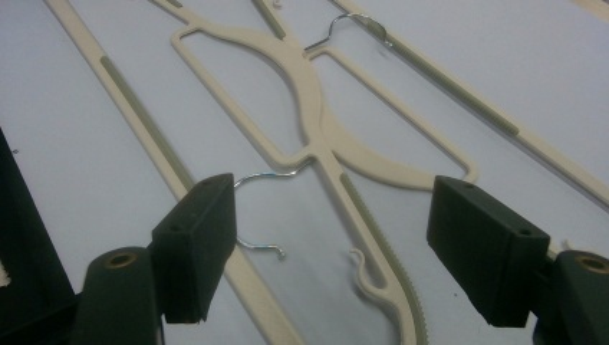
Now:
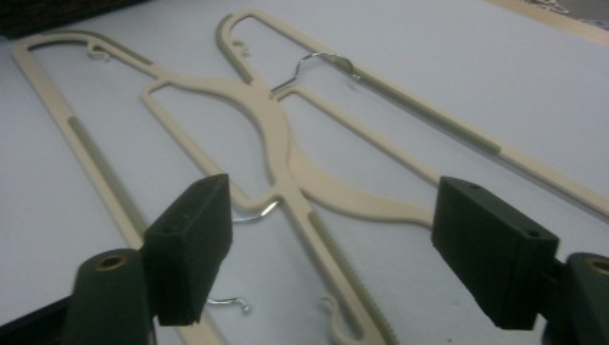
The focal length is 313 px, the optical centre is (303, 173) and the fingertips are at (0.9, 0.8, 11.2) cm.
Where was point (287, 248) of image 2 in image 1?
[319, 204]
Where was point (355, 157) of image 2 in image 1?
[383, 125]
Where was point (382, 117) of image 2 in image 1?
[410, 87]
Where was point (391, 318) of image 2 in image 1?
[410, 272]
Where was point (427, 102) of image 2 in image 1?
[453, 77]
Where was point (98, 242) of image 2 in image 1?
[143, 191]
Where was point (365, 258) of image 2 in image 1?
[389, 219]
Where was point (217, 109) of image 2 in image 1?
[249, 63]
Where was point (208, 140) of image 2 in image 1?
[243, 94]
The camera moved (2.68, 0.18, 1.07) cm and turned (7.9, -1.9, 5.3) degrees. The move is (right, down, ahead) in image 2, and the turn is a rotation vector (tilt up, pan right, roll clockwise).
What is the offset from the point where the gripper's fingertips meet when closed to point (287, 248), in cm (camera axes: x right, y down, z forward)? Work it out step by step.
Match in image 1: (319, 204)
Lens distortion: small
Corrected for the turn = (319, 204) rotated by (-7.9, 1.9, -5.3) degrees = (335, 246)
Parallax in x = 335 - 287 = 48 px
Pixels from centre = 335 - 303 = 32 px
Depth = (focal length * move right - pixels from centre * move ahead) / parallax = (313 * 2.68 - 32 * 1.07) / 48 = (838.84 - 34.24) / 48 = 804.6 / 48 = 16.8 cm
Right of the camera = (x - centre x) * depth / focal length = (287 - 303) * 16.8 / 313 = -0.9 cm
Down from the camera = (y - centre y) * depth / focal length = (248 - 173) * 16.8 / 313 = 4.0 cm
From the fingertips = (right, down, depth) - fingertips = (-0.9, 4.0, 16.8) - (0.9, 0.8, 11.2) = (-1.8, 3.2, 5.6) cm
Is that point where the fingertips would close? no
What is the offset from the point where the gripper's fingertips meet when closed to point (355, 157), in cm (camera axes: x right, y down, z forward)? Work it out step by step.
Match in image 1: (383, 125)
Lens distortion: small
Corrected for the turn = (383, 125) rotated by (-7.9, 1.9, -5.3) degrees = (390, 161)
Parallax in x = 390 - 355 = 35 px
Pixels from centre = 390 - 303 = 87 px
Depth = (focal length * move right - pixels from centre * move ahead) / parallax = (313 * 2.68 - 87 * 1.07) / 35 = (838.84 - 93.09) / 35 = 745.75 / 35 = 21.3 cm
Right of the camera = (x - centre x) * depth / focal length = (355 - 303) * 21.3 / 313 = 3.5 cm
Down from the camera = (y - centre y) * depth / focal length = (157 - 173) * 21.3 / 313 = -1.1 cm
From the fingertips = (right, down, depth) - fingertips = (3.5, -1.1, 21.3) - (0.9, 0.8, 11.2) = (2.6, -1.9, 10.1) cm
Is that point where the fingertips would close? no
